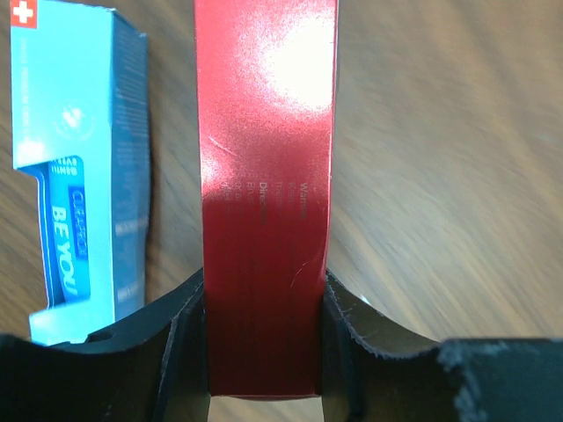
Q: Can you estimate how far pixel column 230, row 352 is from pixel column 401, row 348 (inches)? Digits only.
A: 2.5
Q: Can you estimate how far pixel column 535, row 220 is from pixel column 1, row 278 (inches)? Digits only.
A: 10.9
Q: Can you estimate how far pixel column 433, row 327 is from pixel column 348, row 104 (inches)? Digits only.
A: 4.9
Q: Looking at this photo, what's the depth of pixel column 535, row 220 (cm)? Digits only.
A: 17.0
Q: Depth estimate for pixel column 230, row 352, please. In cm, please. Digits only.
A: 10.9
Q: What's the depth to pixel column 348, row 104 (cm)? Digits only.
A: 16.2
